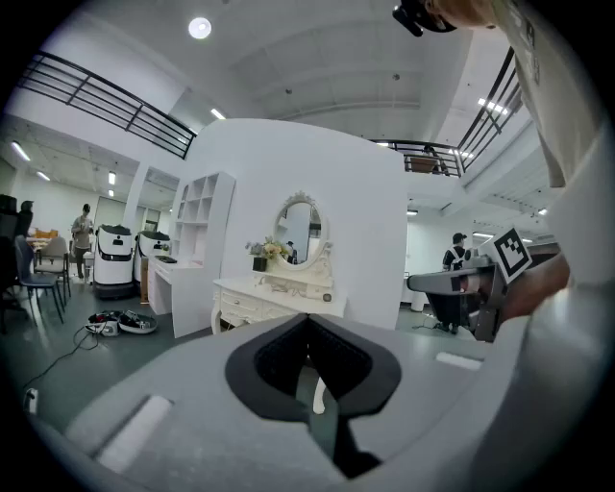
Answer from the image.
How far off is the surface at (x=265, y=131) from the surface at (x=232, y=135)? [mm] I get 802 millimetres.
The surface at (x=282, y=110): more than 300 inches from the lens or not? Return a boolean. False
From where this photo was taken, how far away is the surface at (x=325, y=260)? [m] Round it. Close to 1.19 metres.
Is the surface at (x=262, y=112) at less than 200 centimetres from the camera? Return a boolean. False
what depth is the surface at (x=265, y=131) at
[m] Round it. 1.71 metres from the camera.
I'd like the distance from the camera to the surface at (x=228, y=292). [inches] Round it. It's roughly 39 inches from the lens.
